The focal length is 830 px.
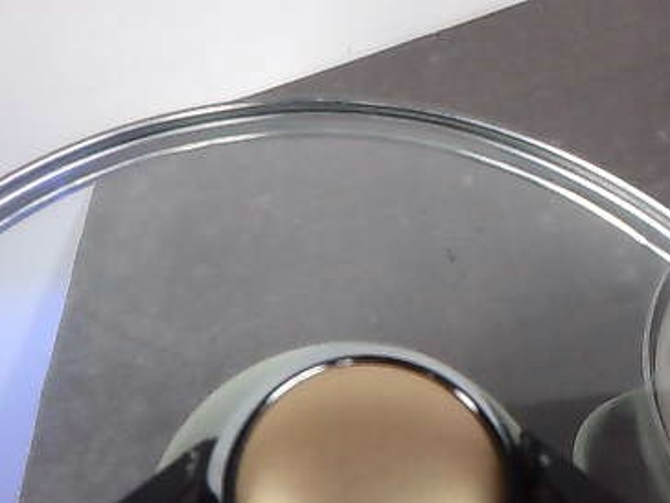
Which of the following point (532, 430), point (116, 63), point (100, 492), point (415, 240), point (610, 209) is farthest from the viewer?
point (116, 63)

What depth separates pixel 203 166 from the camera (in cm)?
83.1

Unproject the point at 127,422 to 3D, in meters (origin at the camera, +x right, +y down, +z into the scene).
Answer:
(-0.156, 0.129, 0.631)

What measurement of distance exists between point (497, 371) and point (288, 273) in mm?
210

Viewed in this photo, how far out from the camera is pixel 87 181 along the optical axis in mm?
183

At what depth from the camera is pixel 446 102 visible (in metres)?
0.749

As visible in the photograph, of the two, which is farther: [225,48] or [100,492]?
[225,48]

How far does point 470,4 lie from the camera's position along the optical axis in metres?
0.771

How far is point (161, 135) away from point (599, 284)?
1.423 feet

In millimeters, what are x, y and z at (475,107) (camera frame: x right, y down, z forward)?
(122, -124, 727)

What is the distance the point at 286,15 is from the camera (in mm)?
763

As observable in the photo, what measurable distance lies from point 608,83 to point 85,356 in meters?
0.485

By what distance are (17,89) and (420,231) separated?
40.1 centimetres

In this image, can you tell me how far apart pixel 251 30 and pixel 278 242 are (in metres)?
0.203

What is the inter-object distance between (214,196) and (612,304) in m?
0.395

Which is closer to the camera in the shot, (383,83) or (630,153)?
(630,153)

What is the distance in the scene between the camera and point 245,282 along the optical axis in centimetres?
68.8

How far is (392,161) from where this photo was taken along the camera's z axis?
722 mm

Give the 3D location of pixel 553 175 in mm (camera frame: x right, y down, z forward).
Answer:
(47, -16, 180)

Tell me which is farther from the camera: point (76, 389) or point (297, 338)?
point (76, 389)

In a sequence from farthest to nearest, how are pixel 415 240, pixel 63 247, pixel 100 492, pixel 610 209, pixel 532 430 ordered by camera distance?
pixel 63 247, pixel 415 240, pixel 100 492, pixel 532 430, pixel 610 209

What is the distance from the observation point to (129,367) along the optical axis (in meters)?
0.671

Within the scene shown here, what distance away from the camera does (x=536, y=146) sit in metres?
0.181
